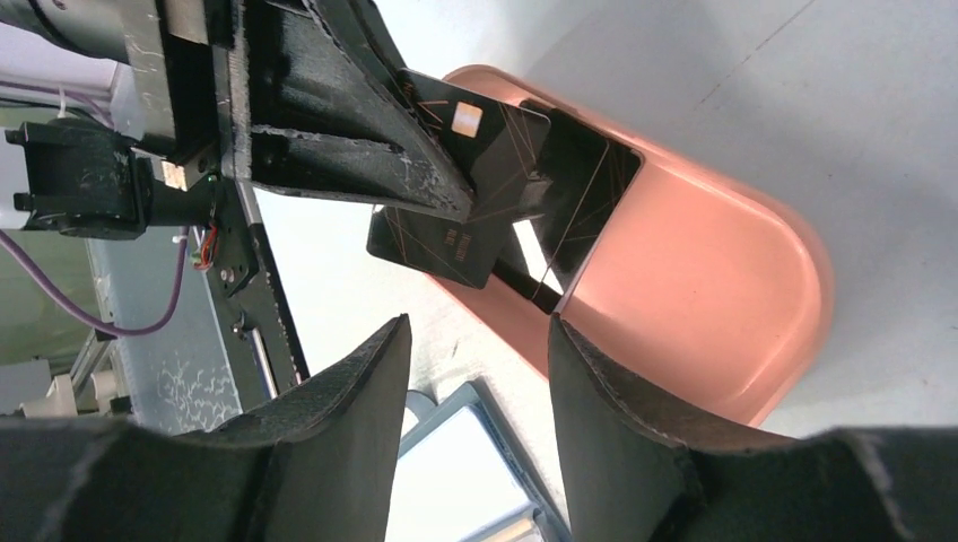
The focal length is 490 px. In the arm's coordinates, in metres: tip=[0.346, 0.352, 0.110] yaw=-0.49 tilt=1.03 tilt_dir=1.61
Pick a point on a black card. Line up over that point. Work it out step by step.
Black card: pixel (435, 232)
Going straight down, the gripper lands at: (609, 298)
Error right in the picture ~ -0.046 m
Error up in the picture ~ 0.030 m
Picture right, in the arm's axes = (cos(yaw), sin(yaw)) = (cos(-0.49), sin(-0.49)) = (0.882, -0.471)
Picture up, in the arm's axes = (-sin(yaw), cos(yaw)) = (0.471, 0.882)
Move = error right * picture right + error up * picture up = -0.046 * (0.882, -0.471) + 0.030 * (0.471, 0.882) = (-0.026, 0.048) m
Goal = tip + move = (0.346, 0.352) + (-0.026, 0.048) = (0.320, 0.400) m
Distance to move = sqrt((-0.026)**2 + 0.048**2) = 0.055 m
Lined up before moving (within 0.02 m)? 0.055 >= 0.02, so no
